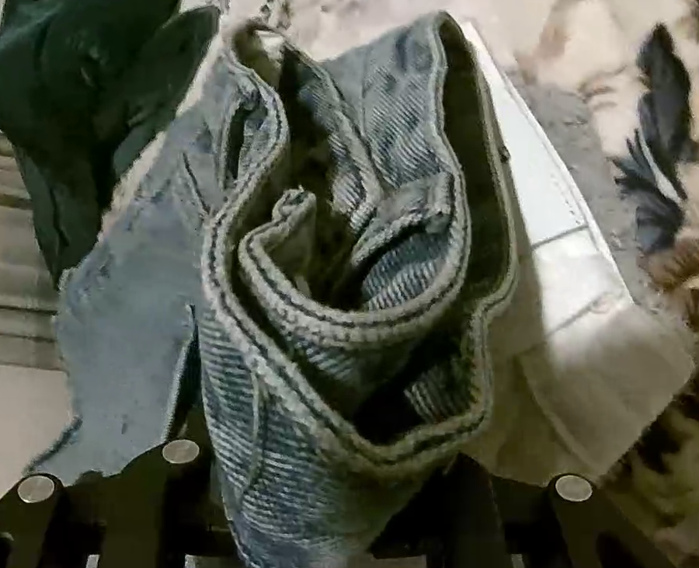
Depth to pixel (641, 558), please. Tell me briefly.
In this image, the depth of pixel (641, 558) is roughly 55mm.
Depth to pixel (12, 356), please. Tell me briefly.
In this image, the depth of pixel (12, 356) is roughly 1193mm.
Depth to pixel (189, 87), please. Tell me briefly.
In this image, the depth of pixel (189, 87) is roughly 547mm.
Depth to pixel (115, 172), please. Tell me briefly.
In this image, the depth of pixel (115, 172) is roughly 739mm.
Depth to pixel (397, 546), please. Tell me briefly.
In this image, the depth of pixel (397, 546) is roughly 76mm.
